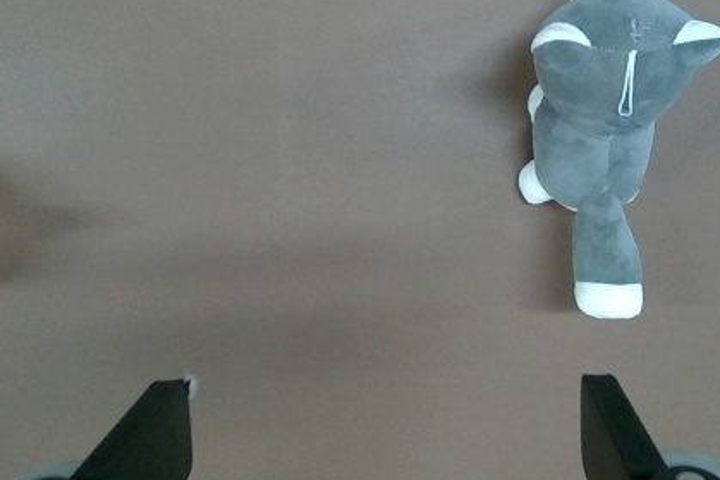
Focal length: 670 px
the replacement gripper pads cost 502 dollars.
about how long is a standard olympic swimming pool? 50 meters
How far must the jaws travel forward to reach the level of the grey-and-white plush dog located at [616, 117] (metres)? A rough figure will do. Estimated 0.33 m.
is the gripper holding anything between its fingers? no, there's nothing between the fingers.
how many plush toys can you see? just one
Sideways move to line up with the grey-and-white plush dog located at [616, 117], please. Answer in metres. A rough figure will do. Probably 0.15 m right.
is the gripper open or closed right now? the gripper is open, with its fingers spread wide apart.
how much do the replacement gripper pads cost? 502 dollars
